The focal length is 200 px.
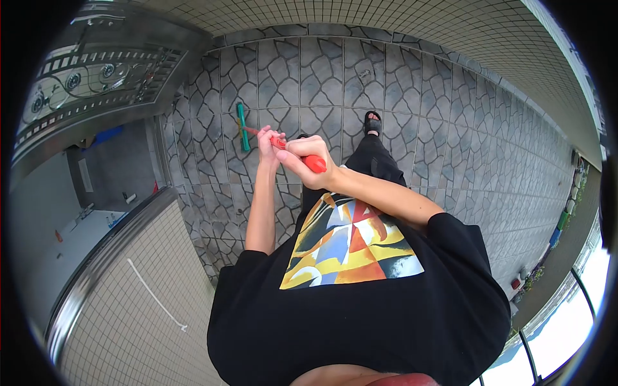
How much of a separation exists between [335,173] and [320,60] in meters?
1.171

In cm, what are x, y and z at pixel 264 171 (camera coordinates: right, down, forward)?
(-12.6, -8.5, 49.5)

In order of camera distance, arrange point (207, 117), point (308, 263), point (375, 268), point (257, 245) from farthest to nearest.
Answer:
point (207, 117) → point (257, 245) → point (308, 263) → point (375, 268)

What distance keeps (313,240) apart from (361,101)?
49.02 inches

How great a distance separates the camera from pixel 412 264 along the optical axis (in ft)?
0.739

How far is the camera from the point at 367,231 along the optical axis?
1.053 feet

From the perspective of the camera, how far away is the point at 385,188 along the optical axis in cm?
34.3

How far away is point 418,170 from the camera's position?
1.457 m

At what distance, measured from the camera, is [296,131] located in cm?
133.9

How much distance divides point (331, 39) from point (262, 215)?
1279mm

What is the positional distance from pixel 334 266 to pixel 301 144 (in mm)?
185

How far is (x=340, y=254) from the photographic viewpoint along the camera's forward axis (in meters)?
0.273

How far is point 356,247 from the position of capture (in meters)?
0.285

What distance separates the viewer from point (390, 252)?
0.847 ft

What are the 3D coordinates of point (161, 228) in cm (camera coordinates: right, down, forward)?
(-127.6, 20.3, 129.5)

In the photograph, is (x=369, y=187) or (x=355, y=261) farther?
(x=369, y=187)

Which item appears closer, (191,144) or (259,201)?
(259,201)

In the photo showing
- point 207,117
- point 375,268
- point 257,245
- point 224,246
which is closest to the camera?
point 375,268

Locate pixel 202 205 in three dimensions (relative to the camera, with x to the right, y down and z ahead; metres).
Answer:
(-1.035, 0.006, 1.633)

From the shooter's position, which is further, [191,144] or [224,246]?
[224,246]

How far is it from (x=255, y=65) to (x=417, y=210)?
138.3 cm

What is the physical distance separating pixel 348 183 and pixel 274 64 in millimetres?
1244

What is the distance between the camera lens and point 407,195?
13.44 inches
